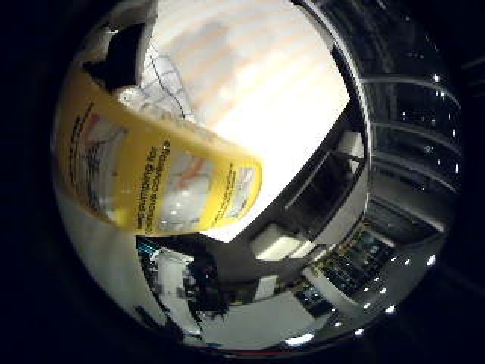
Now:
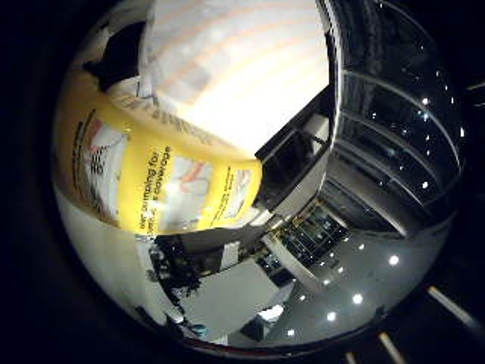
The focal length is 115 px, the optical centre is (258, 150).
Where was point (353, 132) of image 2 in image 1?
[389, 141]
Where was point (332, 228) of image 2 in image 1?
[380, 251]
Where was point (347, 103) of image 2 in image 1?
[375, 112]
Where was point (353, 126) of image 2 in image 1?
[387, 134]
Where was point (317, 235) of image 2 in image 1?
[363, 262]
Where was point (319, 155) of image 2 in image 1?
[358, 174]
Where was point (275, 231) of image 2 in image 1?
[317, 263]
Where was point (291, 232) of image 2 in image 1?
[335, 263]
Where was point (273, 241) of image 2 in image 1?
[315, 274]
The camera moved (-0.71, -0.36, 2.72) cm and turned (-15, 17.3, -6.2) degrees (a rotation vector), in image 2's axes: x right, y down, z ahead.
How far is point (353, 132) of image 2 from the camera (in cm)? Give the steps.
Same point in image 1: (389, 141)
Lens distortion: too large to triangulate
Depth by eye ≈ 230.0 cm
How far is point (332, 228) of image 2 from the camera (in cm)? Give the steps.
Same point in image 1: (380, 251)
Lens distortion: too large to triangulate
Depth by eye ≈ 329.4 cm
